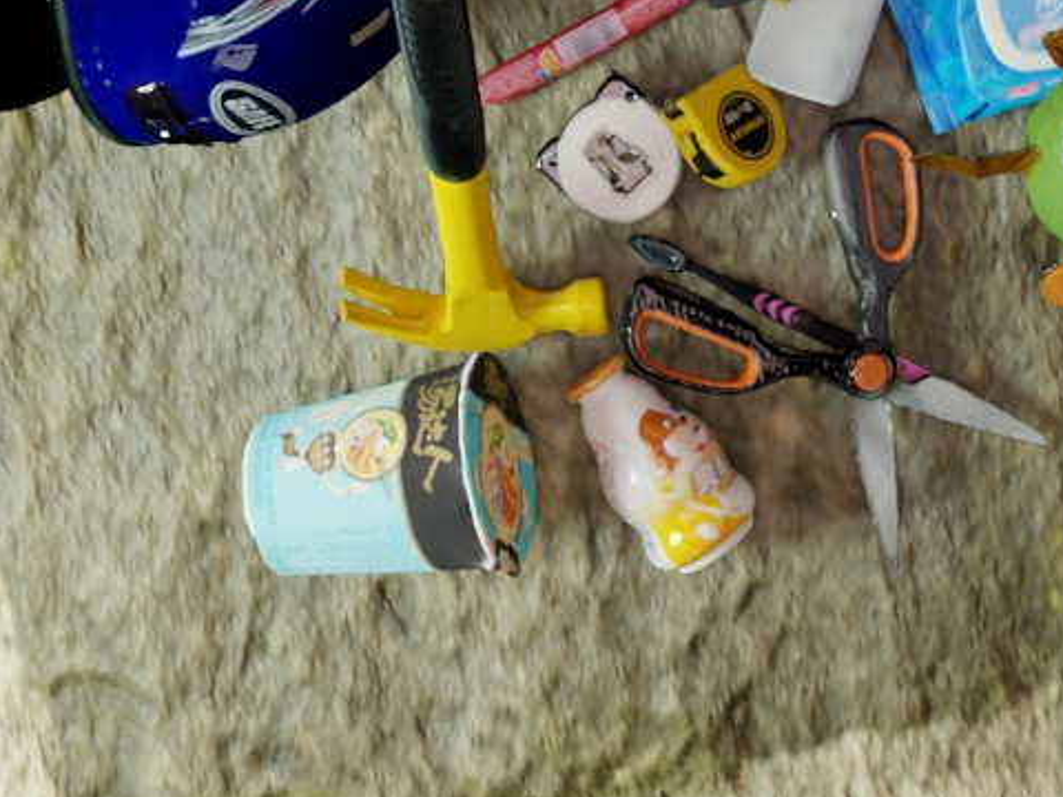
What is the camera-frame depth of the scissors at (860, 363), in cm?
101.5
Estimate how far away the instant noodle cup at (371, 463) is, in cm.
99.0
